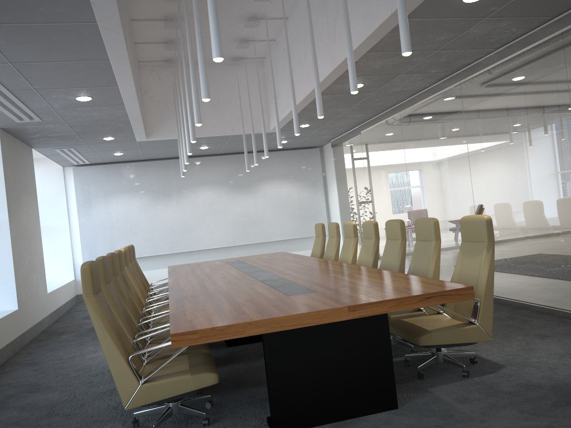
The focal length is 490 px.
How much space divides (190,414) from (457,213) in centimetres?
558

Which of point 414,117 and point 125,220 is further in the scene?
point 125,220

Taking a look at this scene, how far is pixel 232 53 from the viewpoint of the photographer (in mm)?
9989

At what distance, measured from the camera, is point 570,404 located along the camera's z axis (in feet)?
11.8

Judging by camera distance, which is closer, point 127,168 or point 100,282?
point 100,282

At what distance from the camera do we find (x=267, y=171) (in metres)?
13.8

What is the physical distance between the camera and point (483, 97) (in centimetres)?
705

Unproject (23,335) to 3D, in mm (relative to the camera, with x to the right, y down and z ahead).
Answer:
(-4201, 1946, 7936)

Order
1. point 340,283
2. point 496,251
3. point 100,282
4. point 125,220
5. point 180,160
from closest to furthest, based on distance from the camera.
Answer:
point 100,282
point 340,283
point 496,251
point 180,160
point 125,220

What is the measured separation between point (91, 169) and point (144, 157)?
1.40 meters

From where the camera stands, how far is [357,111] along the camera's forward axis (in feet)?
31.8

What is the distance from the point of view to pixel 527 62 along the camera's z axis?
20.2 feet

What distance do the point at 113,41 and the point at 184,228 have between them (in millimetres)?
8618

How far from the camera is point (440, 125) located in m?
8.19

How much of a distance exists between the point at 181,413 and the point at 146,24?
644 centimetres

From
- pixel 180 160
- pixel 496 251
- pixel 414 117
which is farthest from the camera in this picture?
pixel 180 160

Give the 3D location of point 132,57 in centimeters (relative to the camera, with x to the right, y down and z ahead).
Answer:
(-213, -218, 690)

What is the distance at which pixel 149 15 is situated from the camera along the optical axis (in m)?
7.80

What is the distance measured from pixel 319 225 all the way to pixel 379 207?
2117mm

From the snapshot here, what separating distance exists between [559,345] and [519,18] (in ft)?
11.6

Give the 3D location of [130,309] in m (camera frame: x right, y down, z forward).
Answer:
(-1.67, 1.02, 5.32)

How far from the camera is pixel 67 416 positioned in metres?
4.49

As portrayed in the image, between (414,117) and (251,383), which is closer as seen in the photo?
(251,383)
